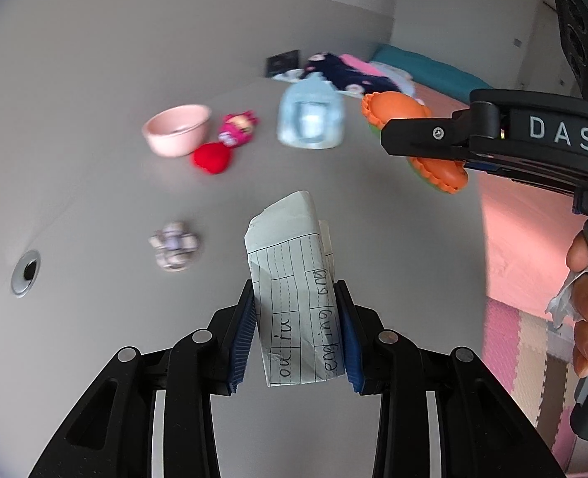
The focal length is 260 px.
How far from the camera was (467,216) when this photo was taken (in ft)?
0.854

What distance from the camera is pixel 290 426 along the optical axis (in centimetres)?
13.5

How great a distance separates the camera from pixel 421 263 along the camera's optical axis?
0.217 metres

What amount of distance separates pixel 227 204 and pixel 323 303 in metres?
0.182

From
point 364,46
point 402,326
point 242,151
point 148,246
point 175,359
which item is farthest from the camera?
point 364,46

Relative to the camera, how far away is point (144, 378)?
0.063 m

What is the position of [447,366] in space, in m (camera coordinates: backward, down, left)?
(-0.066, 0.042, -0.050)

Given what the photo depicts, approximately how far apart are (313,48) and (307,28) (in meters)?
0.098

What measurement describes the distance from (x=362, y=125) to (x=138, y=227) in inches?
13.50

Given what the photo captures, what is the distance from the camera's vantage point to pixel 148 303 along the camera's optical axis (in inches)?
7.03

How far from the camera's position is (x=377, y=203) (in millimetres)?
260

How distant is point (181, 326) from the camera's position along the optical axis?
171 mm

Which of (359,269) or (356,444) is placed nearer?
(356,444)

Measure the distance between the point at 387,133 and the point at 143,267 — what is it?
21.2cm

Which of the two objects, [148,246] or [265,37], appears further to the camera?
[265,37]

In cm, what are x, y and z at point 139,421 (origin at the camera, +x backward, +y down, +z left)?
(-4.8, 5.1, 4.3)

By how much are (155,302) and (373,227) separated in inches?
8.13

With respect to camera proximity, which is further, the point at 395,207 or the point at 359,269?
the point at 395,207

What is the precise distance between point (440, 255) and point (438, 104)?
147.0 centimetres

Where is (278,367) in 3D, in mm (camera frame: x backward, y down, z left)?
(-94, 52, 6)

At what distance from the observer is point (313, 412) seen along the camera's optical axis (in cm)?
14.2

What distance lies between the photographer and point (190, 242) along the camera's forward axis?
0.683 ft

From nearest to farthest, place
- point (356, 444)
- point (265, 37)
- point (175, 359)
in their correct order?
1. point (175, 359)
2. point (356, 444)
3. point (265, 37)
